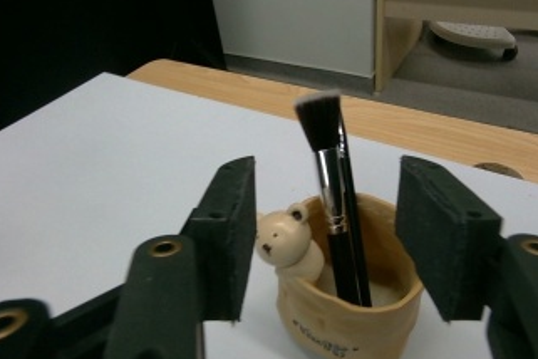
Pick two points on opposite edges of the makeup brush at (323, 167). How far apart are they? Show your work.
Physical size ≈ 10.2 cm
Edge pixels: (316, 93), (335, 286)
Size in the image = √((335 − 316)² + (286 − 93)²) = 194 px
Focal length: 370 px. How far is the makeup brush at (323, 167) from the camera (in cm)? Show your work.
Distance = focal length × physical size ÷ size in the image = 370 × 10.2 ÷ 194 = 19.5 cm
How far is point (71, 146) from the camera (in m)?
0.415
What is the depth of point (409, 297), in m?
0.156
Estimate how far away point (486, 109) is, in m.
1.399
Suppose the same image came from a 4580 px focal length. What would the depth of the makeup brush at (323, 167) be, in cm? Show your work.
Distance = focal length × physical size ÷ size in the image = 4580 × 10.2 ÷ 194 = 240.8 cm
